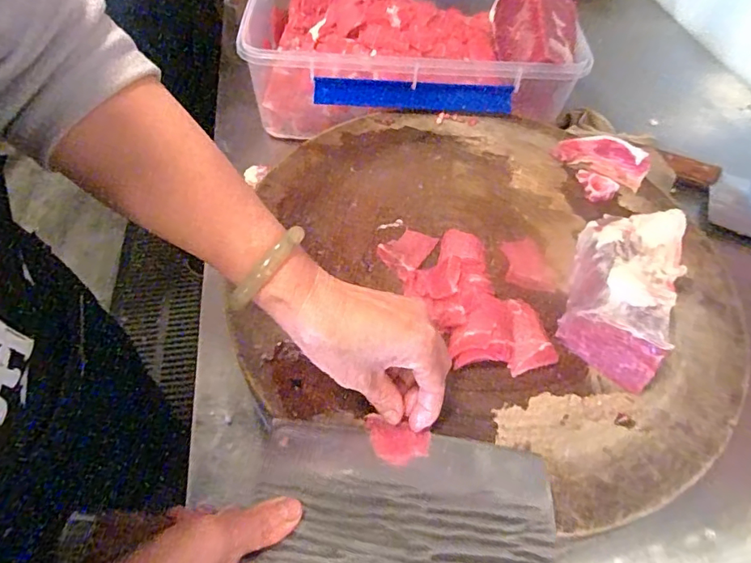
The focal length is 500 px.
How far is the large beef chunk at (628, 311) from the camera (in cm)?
42.1
